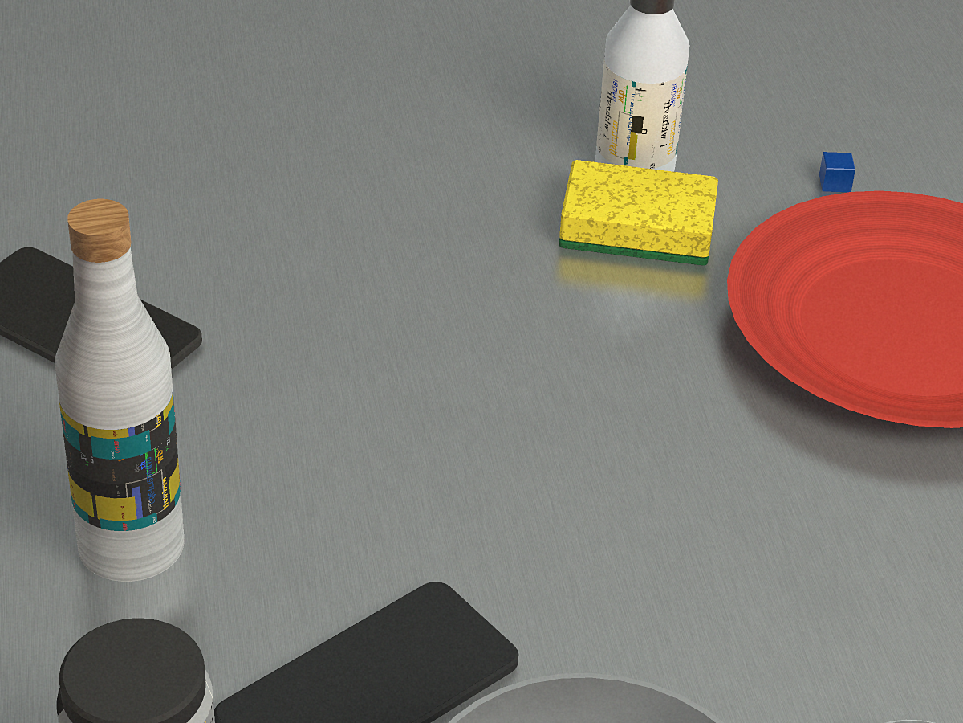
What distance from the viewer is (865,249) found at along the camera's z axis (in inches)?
55.72

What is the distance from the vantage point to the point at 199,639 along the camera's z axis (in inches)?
44.88

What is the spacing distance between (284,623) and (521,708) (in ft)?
0.627

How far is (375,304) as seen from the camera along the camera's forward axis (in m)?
1.362

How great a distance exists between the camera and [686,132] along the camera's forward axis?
1525mm

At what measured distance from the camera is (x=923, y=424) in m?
1.258

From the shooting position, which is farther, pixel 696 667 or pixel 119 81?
pixel 119 81

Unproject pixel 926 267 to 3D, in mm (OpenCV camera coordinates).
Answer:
(298, -63, 1408)

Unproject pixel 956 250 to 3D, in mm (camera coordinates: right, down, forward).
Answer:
(320, -75, 1414)

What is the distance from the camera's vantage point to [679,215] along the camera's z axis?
139.9 cm

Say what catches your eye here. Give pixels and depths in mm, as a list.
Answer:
- cube (837, 172): 1464 mm
- phone (384, 667): 1119 mm

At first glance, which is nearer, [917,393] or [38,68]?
[917,393]

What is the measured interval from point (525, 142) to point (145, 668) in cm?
65.7

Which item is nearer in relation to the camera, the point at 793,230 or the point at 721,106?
the point at 793,230

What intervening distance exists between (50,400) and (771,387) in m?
0.446

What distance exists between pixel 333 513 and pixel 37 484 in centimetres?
17.5

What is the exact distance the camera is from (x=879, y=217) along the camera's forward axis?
4.684 feet

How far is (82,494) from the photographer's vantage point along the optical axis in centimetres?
113.5
